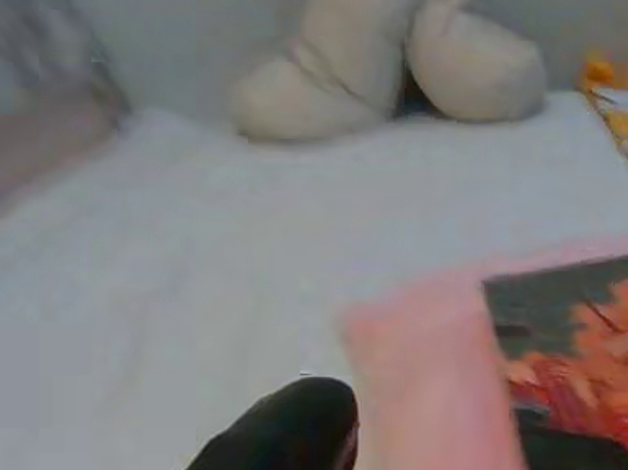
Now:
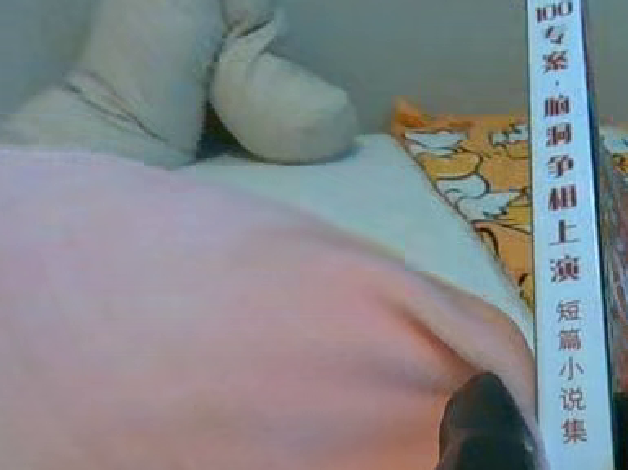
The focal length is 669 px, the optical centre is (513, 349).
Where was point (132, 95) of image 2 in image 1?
[339, 60]
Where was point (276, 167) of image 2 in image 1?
[465, 127]
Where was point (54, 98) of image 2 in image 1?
[275, 67]
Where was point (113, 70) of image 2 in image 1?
[323, 37]
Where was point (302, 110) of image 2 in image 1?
[492, 68]
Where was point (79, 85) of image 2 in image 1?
[295, 53]
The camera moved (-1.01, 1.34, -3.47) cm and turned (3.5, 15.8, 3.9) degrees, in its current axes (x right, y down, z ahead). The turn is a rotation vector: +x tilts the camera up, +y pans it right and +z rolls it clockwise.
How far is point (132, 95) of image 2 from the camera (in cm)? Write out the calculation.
Same point in image 1: (339, 60)
Lens distortion: small
With the camera's turn undone = (339, 60) rotated by (-3.5, -15.8, -3.9) degrees = (108, 95)
Shift in x = 108 − 132 = -24 px
Pixels from centre = 108 − 513 = -405 px
Depth = (focal length × move right − pixels from centre × move ahead) / shift = (669 × (-1.01) − (-405) × (-3.47)) / (-24) = (-675.69 − 1405.35) / (-24) = -2081.04 / (-24) = 86.7 cm
